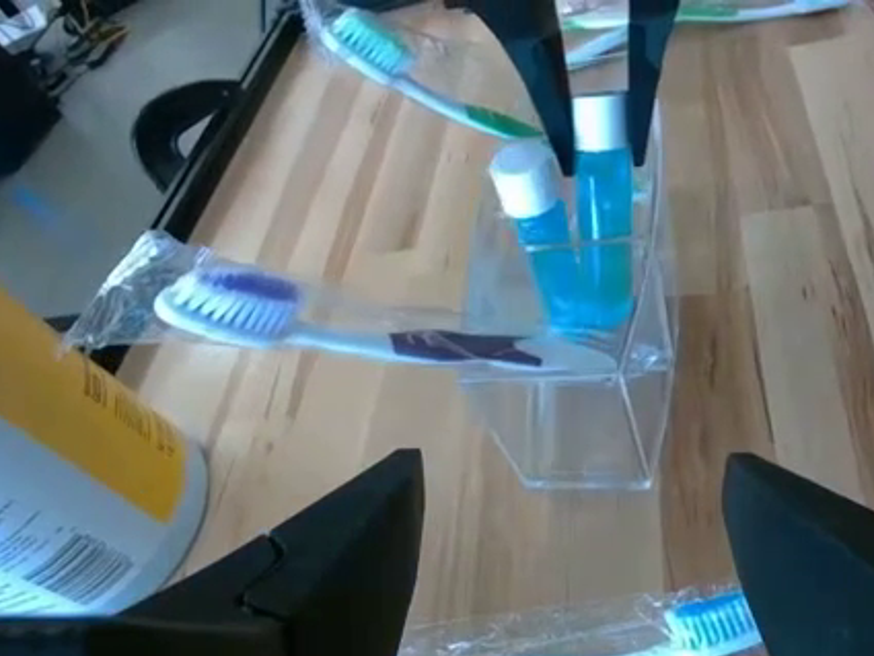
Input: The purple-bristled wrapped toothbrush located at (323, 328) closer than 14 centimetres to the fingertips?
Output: Yes.
